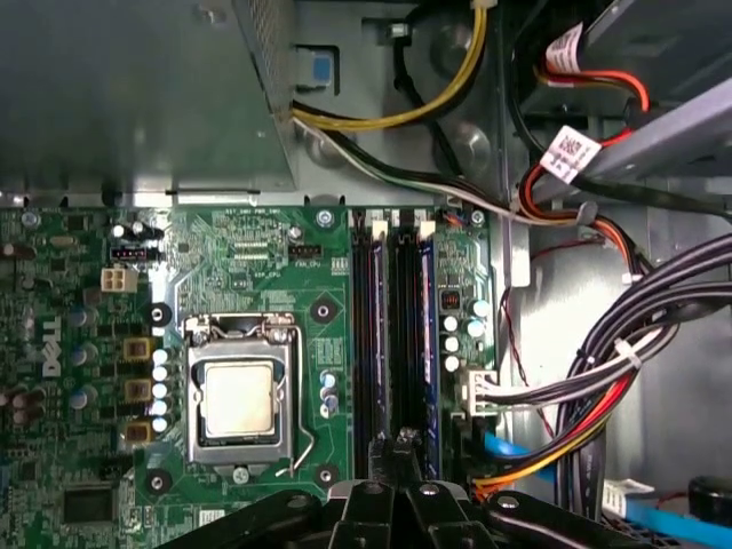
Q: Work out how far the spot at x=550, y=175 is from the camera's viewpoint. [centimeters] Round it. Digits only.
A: 19
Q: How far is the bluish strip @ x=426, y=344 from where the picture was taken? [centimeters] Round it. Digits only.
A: 20
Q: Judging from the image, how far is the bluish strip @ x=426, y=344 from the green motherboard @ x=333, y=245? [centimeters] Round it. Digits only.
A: 6
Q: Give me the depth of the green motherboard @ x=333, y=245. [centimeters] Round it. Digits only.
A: 21
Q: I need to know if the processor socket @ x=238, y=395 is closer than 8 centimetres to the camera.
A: Nope.
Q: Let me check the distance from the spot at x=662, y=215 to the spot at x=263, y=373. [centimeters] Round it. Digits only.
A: 19
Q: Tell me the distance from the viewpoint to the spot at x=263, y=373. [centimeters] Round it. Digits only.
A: 20
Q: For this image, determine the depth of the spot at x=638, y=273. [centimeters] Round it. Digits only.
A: 18
